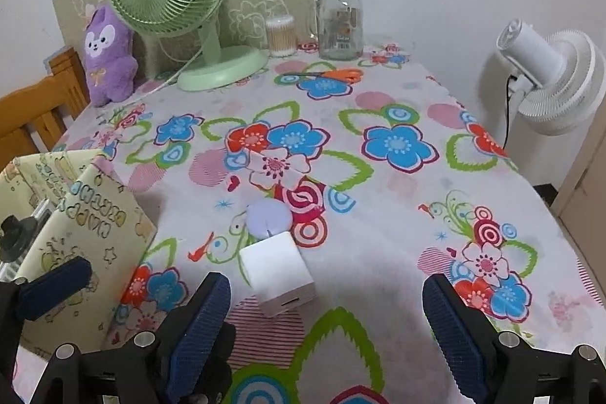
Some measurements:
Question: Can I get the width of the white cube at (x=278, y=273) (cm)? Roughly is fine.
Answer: 4

